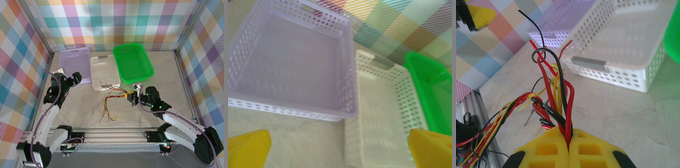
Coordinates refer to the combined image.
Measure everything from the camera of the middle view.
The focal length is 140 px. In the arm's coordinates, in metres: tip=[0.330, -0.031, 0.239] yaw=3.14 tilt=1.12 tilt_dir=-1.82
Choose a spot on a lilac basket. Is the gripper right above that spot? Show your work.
Lilac basket: at (291, 63)
Spot straight below the gripper: (286, 163)
Error right in the picture ≈ -0.034 m (measured in the arm's xy plane; from this camera angle, the point appears right of the landing spot)
Error up in the picture ≈ 0.230 m
Picture right, in the arm's axes = (cos(yaw), sin(yaw)) = (cos(3.14), sin(3.14)) = (-1.000, 0.002)
Picture up, in the arm's axes = (-sin(yaw), cos(yaw)) = (-0.002, -1.000)
Move = error right × picture right + error up × picture up = -0.034 × (-1.000, 0.002) + 0.230 × (-0.002, -1.000) = (0.034, -0.230) m
Goal = tip + move = (0.330, -0.031) + (0.034, -0.230) = (0.364, -0.261) m
Length of the move = √(0.034² + (-0.230)²) = 0.232 m
Lined up (within 0.02 m)? 0.232 ≥ 0.02, so no
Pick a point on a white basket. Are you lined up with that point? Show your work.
White basket: at (382, 105)
Spot straight below the gripper: (286, 163)
Error right in the picture ≈ 0.256 m
Error up in the picture ≈ 0.166 m
Picture right, in the arm's axes = (cos(yaw), sin(yaw)) = (cos(3.14), sin(3.14)) = (-1.000, 0.002)
Picture up, in the arm's axes = (-sin(yaw), cos(yaw)) = (-0.002, -1.000)
Move = error right × picture right + error up × picture up = 0.256 × (-1.000, 0.002) + 0.166 × (-0.002, -1.000) = (-0.256, -0.165) m
Goal = tip + move = (0.330, -0.031) + (-0.256, -0.165) = (0.074, -0.196) m
Length of the move = √((-0.256)² + (-0.165)²) = 0.305 m
Lined up (within 0.02 m)? 0.305 ≥ 0.02, so no
